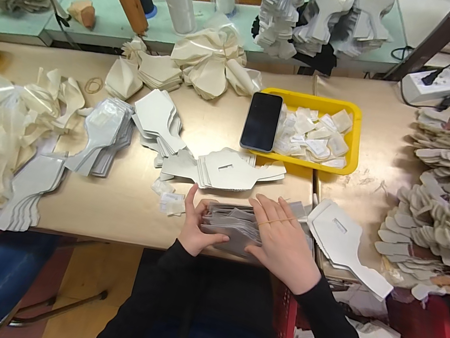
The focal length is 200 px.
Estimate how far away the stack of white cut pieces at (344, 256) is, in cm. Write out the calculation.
Edges: (316, 206), (385, 298)
Physical size across the view ≈ 24.2 cm
Apparent size = √((385 − 316)² + (298 − 206)²) = 115 px
Depth = focal length × physical size ÷ apparent size = 200 × 24.2 ÷ 115 = 42.1 cm
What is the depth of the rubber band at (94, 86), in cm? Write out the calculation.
Edges: (84, 85), (103, 85)
Physical size across the view ≈ 5.6 cm
Apparent size = 103 − 84 = 19 px
Depth = focal length × physical size ÷ apparent size = 200 × 5.6 ÷ 19 = 58.9 cm
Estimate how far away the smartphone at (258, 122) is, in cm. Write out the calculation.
Edges: (267, 93), (253, 150)
Physical size across the view ≈ 14.5 cm
Apparent size = √((267 − 253)² + (150 − 93)²) = 59 px
Depth = focal length × physical size ÷ apparent size = 200 × 14.5 ÷ 59 = 49.2 cm
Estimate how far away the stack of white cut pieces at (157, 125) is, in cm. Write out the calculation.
Edges: (151, 91), (171, 154)
Physical size across the view ≈ 17.4 cm
Apparent size = √((171 − 151)² + (154 − 91)²) = 66 px
Depth = focal length × physical size ÷ apparent size = 200 × 17.4 ÷ 66 = 52.7 cm
